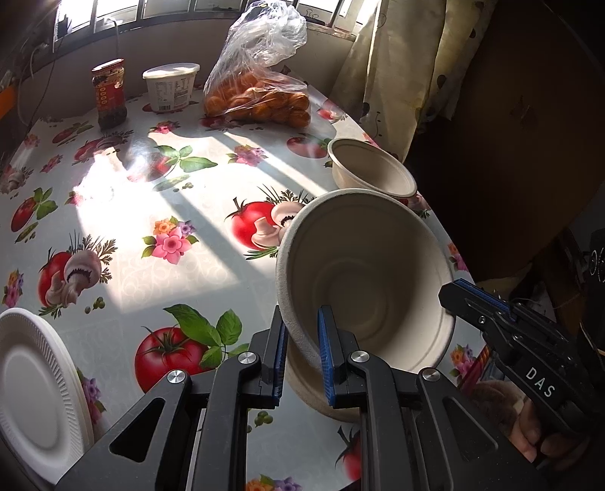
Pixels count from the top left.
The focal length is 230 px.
> Taking 3 in as the threshold, is point (362,193) beyond it from the camera? (yes/no)
Yes
> Taking 9 in as the threshold, is point (303,332) beyond it from the camera? (yes/no)
No
> Taking 4 in as the threshold, is point (434,299) beyond it from the camera? (yes/no)
Yes
> Taking 6.2 in as the threshold, is point (193,72) beyond it from the camera? (yes/no)
Yes
